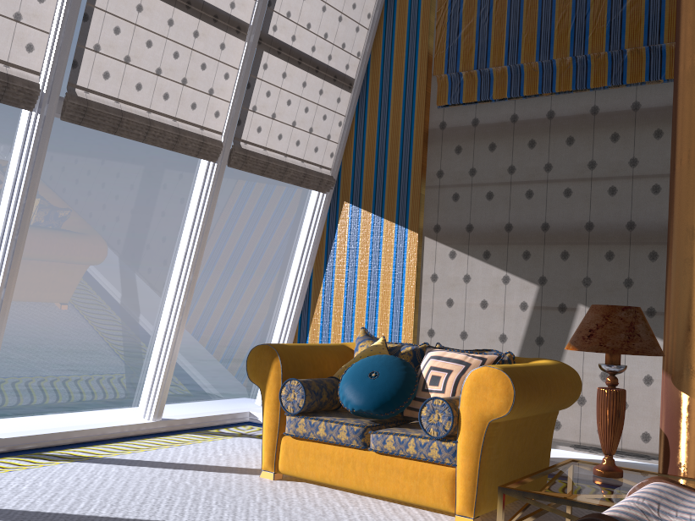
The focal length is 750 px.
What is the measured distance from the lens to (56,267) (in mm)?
26845

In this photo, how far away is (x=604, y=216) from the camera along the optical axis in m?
5.65

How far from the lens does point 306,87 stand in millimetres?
6483

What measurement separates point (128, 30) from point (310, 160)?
2.17 m

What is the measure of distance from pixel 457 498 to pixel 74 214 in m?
25.8

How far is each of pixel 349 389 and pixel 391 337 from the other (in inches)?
90.5

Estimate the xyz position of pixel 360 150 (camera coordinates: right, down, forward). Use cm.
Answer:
(12, -102, 698)

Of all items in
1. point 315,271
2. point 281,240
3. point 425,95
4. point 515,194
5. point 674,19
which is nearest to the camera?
point 674,19

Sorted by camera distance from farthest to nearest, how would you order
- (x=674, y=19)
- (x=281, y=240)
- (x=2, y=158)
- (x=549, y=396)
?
1. (x=281, y=240)
2. (x=2, y=158)
3. (x=674, y=19)
4. (x=549, y=396)

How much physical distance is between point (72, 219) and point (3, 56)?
24126mm

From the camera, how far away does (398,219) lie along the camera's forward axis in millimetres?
6666

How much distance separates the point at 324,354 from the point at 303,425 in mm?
657

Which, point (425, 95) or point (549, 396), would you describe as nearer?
point (549, 396)

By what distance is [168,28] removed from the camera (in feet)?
17.2

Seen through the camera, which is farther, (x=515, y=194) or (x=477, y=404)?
(x=515, y=194)

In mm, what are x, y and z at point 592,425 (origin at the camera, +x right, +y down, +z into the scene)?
(1834, 1240, 5555)

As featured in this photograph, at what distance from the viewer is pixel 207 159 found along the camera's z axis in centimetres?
580

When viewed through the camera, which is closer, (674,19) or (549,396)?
(549,396)

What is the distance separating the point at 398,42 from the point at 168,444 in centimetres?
399

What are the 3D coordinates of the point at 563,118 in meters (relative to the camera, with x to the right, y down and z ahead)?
(1.70, -1.12, 5.91)

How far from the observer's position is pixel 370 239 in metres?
6.82

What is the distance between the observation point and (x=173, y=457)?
5067 millimetres

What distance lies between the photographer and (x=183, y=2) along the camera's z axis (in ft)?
17.3
